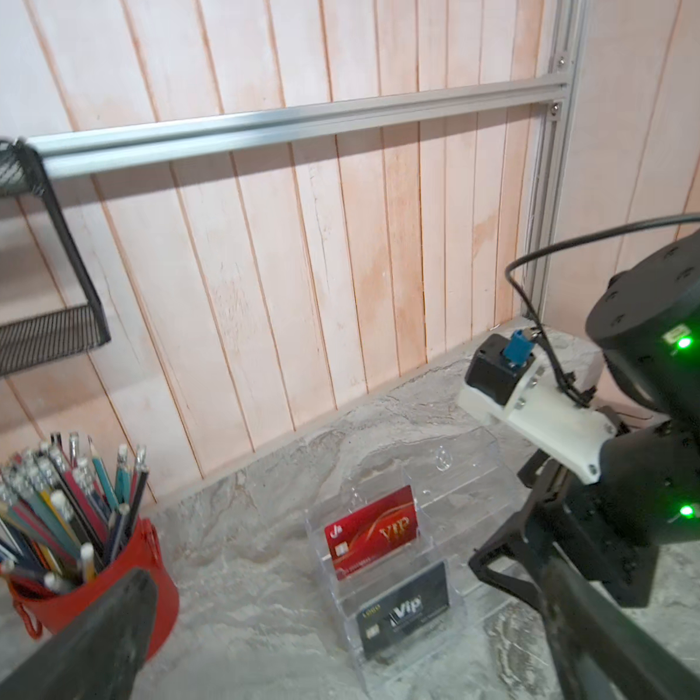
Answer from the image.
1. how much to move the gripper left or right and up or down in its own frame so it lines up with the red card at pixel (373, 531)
Right: 24 mm, down: 192 mm
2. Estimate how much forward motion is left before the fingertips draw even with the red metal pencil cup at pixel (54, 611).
114 mm
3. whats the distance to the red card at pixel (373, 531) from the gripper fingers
265 mm
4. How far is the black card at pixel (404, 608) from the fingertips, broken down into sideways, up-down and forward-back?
Right: 48 mm, down: 230 mm, forward: 139 mm
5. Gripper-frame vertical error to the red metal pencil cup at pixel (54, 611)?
Down: 193 mm
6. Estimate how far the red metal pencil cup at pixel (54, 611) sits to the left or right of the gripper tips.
Left: 211 mm
